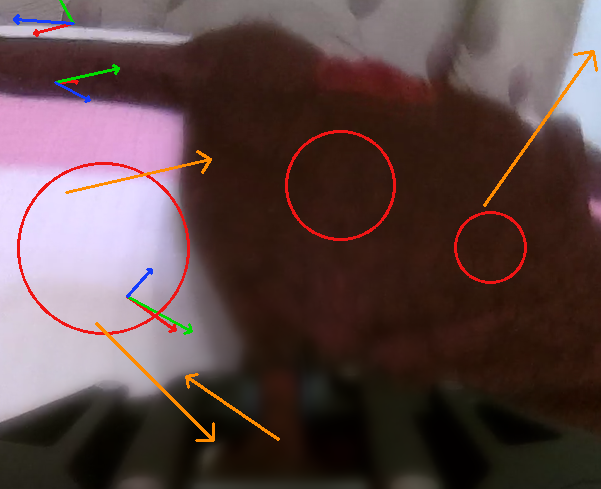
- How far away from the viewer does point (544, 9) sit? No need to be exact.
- 63 cm
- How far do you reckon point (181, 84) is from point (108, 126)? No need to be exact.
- 9 cm
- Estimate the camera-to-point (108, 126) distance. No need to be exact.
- 33 cm
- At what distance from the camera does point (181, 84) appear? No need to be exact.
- 39 cm
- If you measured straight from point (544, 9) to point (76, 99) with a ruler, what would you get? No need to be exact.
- 70 cm
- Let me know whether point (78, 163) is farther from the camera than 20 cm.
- Yes
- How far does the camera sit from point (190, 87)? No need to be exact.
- 39 cm
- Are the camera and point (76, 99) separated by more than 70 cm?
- No
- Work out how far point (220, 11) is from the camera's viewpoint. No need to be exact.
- 57 cm
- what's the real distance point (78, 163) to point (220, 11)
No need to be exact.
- 39 cm
